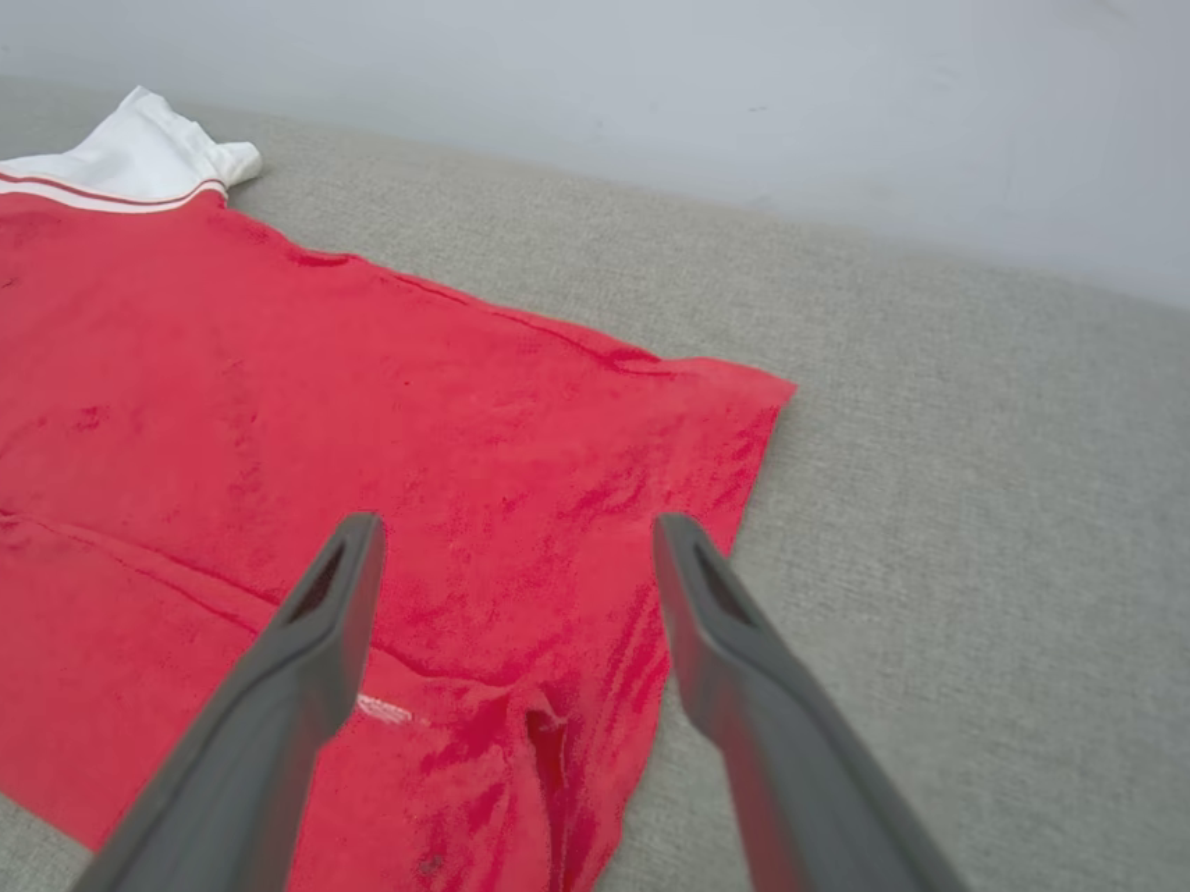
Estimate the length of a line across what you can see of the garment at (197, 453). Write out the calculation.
Physical span ≈ 24.9 cm
Edges: (33, 813), (294, 243)
Apparent span = sqrt((294 - 33)^2 + (813 - 243)^2) = 627 px
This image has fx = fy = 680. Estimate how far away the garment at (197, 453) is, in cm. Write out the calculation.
Depth = focal length * physical span / apparent span = 680 * 24.9 / 627 = 27.0 cm
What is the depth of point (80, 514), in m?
0.247
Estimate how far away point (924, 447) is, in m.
0.254
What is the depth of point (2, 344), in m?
0.299
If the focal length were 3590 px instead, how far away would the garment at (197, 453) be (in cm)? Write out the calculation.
Depth = focal length * physical span / apparent span = 3590 * 24.9 / 627 = 142.6 cm
